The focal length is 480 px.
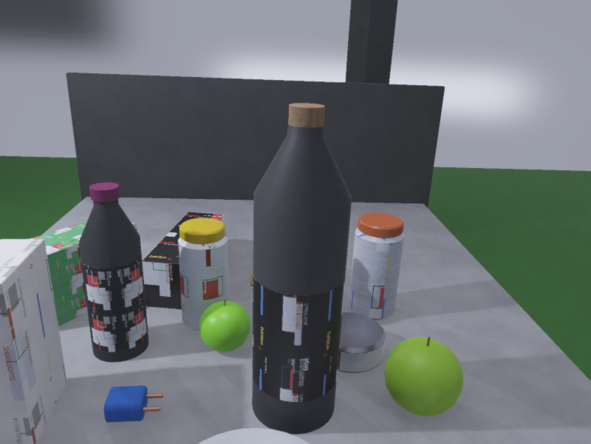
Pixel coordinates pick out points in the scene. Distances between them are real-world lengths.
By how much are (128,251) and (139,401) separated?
0.16m

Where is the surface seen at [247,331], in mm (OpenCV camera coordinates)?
(-59, 133, 579)

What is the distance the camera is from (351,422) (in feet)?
1.60

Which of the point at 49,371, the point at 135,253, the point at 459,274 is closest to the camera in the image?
the point at 49,371

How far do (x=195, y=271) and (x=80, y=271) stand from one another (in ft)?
0.55

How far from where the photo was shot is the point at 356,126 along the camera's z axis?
43.31 inches

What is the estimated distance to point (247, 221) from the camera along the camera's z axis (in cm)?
101.4

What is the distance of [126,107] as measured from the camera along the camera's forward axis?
106.0 centimetres

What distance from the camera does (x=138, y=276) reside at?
549mm

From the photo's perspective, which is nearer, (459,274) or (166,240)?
(166,240)

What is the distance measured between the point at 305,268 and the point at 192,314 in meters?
0.27

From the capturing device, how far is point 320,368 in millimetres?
449

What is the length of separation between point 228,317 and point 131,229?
15.1cm

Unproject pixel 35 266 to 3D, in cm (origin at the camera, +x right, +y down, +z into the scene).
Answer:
(-24.3, 4.1, 44.8)

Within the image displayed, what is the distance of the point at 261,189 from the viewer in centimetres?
41.0

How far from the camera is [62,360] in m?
0.51

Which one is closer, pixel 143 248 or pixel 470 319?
pixel 470 319
